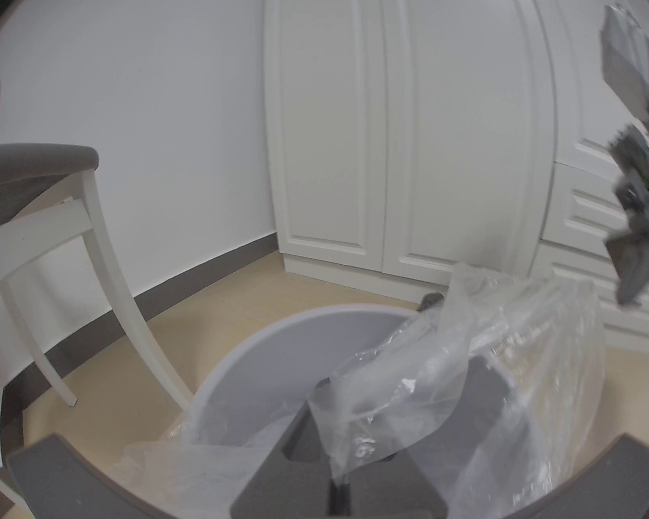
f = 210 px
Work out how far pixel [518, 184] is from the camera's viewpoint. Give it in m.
It's roughly 0.339 m from the lens.
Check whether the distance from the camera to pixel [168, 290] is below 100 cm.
Yes
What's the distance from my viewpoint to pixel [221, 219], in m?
Pixel [221, 219] sits about 0.760 m away.
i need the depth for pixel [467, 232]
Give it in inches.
Pixel [467, 232] sits about 17.3 in away.
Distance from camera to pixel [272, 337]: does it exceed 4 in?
Yes
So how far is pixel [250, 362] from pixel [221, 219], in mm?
About 734 mm.
